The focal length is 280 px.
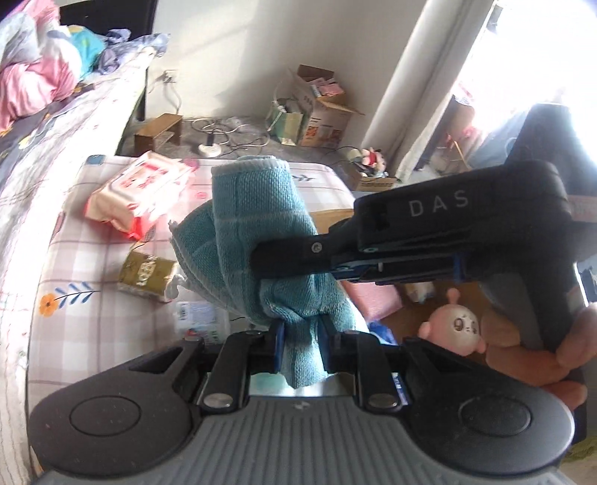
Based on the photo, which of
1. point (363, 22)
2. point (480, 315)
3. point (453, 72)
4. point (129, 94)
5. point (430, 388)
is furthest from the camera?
point (363, 22)

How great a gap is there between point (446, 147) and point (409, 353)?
286.9 cm

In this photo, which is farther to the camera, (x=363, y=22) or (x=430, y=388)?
(x=363, y=22)

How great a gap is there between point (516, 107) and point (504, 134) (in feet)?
0.99

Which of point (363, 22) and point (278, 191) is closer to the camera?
point (278, 191)

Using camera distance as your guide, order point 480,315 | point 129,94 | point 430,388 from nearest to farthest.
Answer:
point 430,388
point 480,315
point 129,94

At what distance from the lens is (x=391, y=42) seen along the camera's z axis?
1215 millimetres

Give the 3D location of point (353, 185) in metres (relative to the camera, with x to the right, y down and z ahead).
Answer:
(0.295, -0.384, 1.523)

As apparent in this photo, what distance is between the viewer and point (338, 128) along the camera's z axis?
1739mm

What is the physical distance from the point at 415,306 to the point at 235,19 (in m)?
1.83

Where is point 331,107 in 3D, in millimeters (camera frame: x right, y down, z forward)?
(181, -876, 1498)

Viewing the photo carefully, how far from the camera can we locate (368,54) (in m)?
1.40

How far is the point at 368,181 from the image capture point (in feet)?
5.02

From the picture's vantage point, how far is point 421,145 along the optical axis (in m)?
1.61

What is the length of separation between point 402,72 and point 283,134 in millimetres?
849

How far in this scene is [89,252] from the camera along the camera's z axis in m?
0.33

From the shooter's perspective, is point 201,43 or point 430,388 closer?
point 430,388

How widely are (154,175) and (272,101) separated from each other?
5.323 ft

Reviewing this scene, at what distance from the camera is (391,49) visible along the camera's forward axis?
1228 mm

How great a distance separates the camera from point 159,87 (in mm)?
1407

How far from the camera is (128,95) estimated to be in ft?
2.96

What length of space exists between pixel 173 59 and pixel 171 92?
9.38 inches

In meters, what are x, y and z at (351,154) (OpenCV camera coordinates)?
(0.300, -0.598, 1.580)
